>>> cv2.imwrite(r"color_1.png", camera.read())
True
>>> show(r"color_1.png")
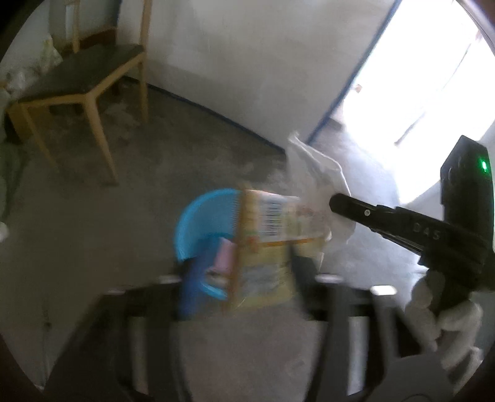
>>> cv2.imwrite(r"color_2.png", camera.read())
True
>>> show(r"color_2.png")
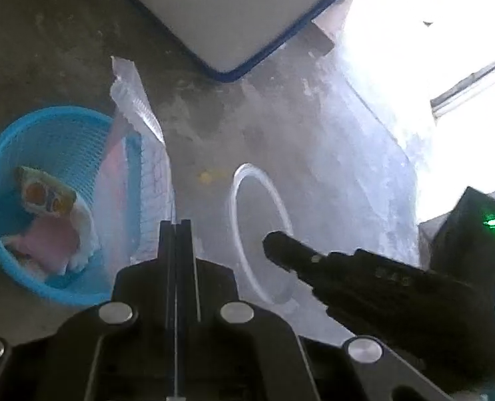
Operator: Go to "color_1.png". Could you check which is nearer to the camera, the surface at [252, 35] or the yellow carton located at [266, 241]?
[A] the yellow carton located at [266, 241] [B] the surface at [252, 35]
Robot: [A] the yellow carton located at [266, 241]
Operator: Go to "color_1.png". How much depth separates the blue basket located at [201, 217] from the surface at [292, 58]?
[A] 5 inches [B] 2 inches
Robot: [A] 5 inches
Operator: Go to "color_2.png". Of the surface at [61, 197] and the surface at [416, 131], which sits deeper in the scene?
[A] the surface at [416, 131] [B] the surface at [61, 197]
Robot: [A] the surface at [416, 131]
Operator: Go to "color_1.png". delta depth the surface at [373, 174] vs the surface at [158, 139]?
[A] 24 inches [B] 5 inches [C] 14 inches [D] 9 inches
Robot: [C] 14 inches
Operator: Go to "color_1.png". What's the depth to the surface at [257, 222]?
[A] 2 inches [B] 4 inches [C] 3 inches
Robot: [B] 4 inches
